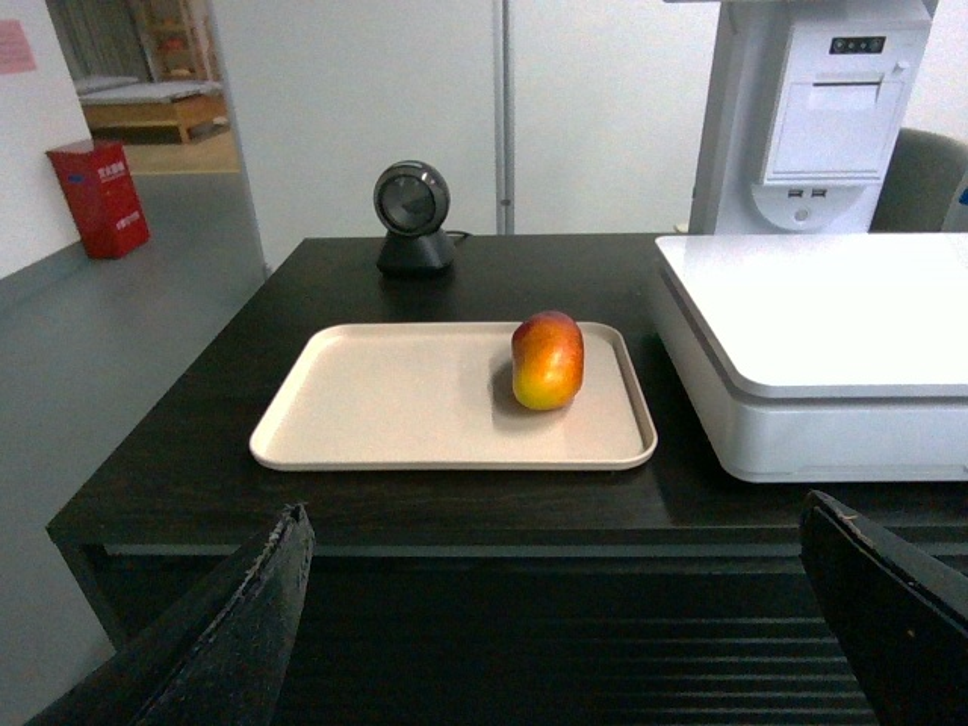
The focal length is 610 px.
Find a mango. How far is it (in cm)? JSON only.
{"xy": [546, 360], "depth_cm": 47.2}
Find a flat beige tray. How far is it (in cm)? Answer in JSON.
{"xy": [394, 401], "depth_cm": 51.1}
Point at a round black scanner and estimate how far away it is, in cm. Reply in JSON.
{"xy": [413, 217], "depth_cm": 73.9}
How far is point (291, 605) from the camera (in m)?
0.090
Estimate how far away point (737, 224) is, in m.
0.672
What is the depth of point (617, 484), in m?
0.419
